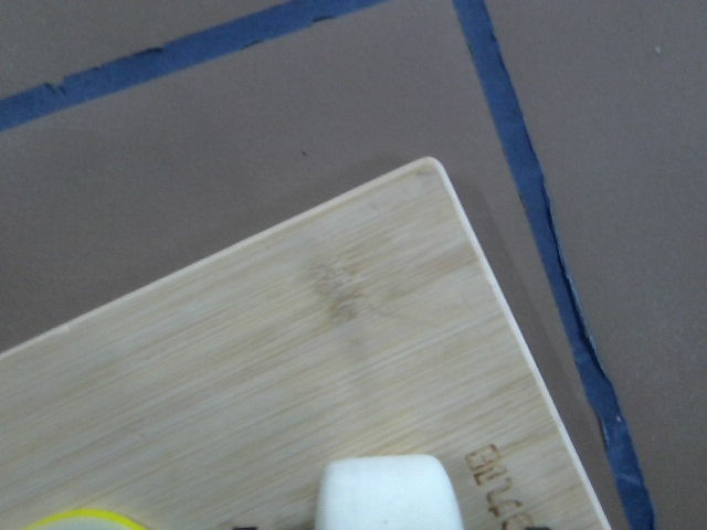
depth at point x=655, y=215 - 16.9 cm
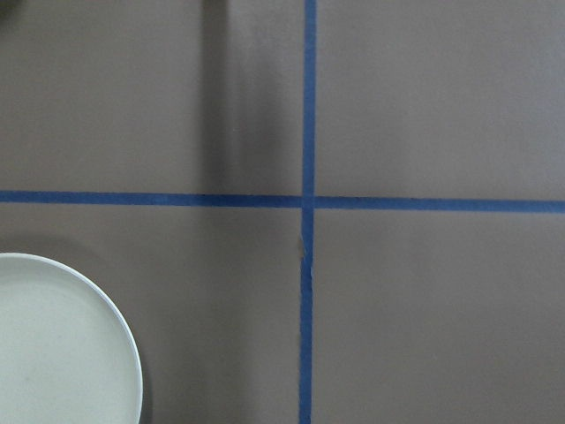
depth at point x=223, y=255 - 33.3 cm
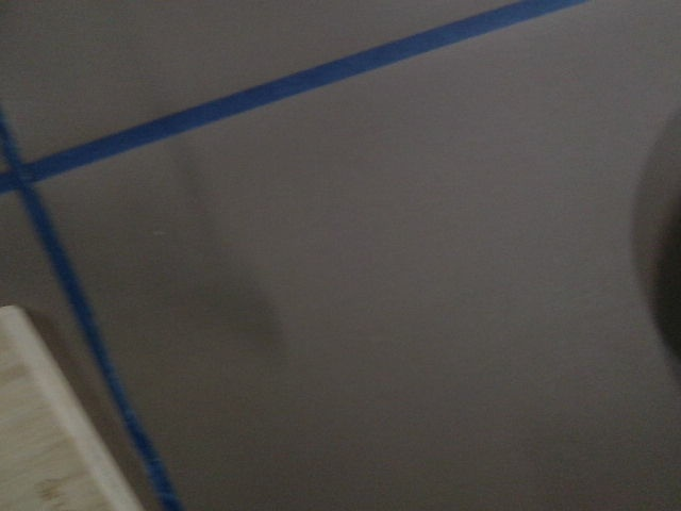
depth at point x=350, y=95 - 25.6 cm
